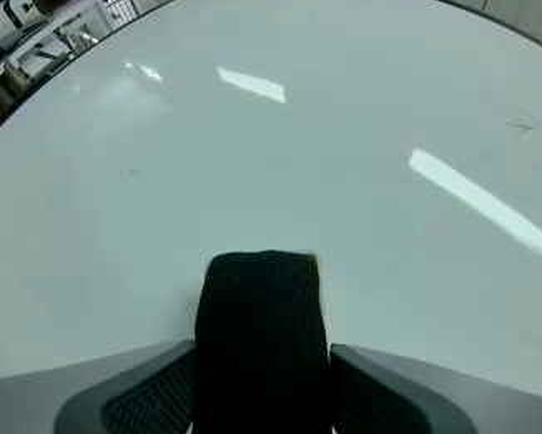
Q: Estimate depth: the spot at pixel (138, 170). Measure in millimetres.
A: 179 mm.
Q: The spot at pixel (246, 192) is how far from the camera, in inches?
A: 5.9 in.
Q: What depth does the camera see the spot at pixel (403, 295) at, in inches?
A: 4.3 in.
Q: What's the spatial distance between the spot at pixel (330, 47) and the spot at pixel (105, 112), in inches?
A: 9.7 in.
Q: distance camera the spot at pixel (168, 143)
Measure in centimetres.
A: 18.7 cm.
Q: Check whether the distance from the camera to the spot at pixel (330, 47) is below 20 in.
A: Yes.
